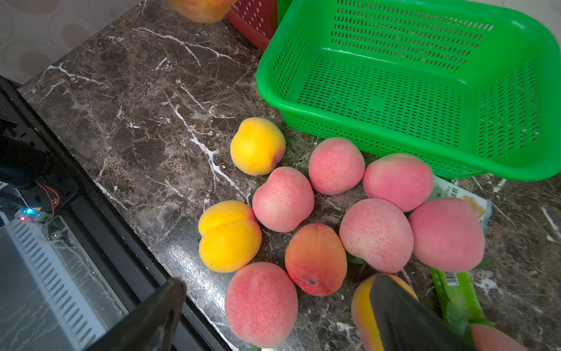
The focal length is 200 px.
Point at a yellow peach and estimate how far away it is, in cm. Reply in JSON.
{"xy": [258, 145], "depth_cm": 27.0}
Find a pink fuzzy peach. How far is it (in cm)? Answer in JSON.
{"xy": [398, 176], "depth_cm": 23.5}
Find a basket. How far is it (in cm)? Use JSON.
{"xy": [433, 79], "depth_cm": 37.1}
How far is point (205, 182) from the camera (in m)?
0.330
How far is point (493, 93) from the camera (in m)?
0.313
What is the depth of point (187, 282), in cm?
27.9
